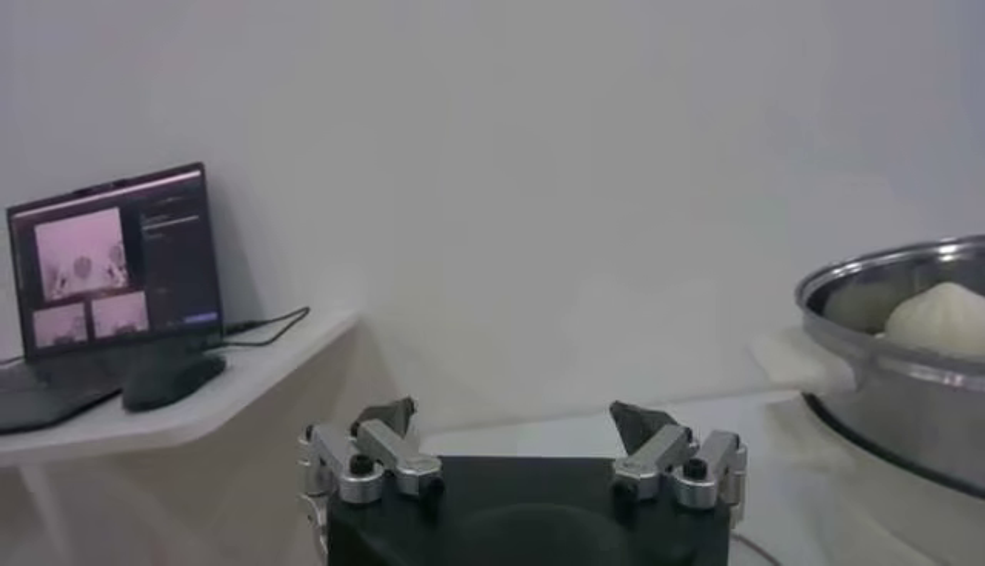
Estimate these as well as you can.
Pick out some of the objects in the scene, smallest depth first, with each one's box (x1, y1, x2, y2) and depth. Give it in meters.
silver metal pot: [796, 235, 985, 498]; 0.265 m
black computer mouse: [122, 354, 226, 412]; 0.485 m
black laptop: [0, 163, 223, 432]; 0.774 m

